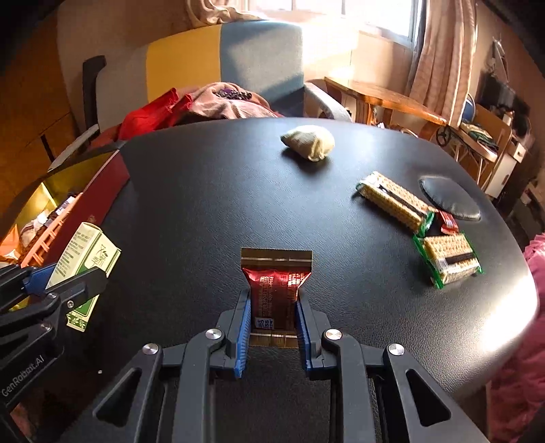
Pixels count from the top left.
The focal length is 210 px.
What depth does the camera see point (x=413, y=297) at? Reply in plain English.
Roughly 0.160 m.

Order point (x=309, y=409) and point (x=296, y=238) by distance to the camera: which is closest? Reply in plain English.
It's point (x=309, y=409).

Find the depth of point (x=104, y=167). Reply in plain English.
0.207 m from the camera.

What depth would a depth sensor at the camera report for point (x=306, y=152)? Reply in plain English.
I'd estimate 0.282 m.

Which one's nearer, point (x=388, y=294) or point (x=345, y=225)? Reply in plain English.
point (x=388, y=294)

Q: distance between point (x=306, y=152) and point (x=345, y=225)? Reply in plain English.
The distance is about 0.132 m.

